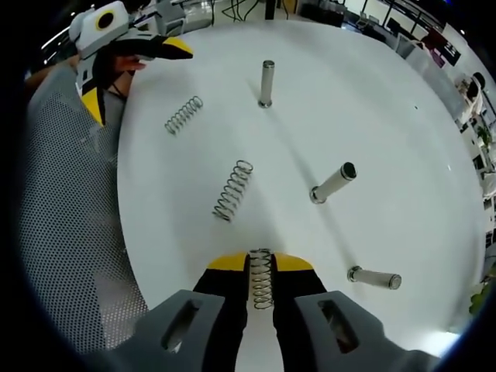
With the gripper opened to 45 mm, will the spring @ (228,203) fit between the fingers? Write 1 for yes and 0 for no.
1
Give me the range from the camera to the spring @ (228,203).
Estimated at 139 mm.
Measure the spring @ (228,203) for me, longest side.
Probably 56 mm.
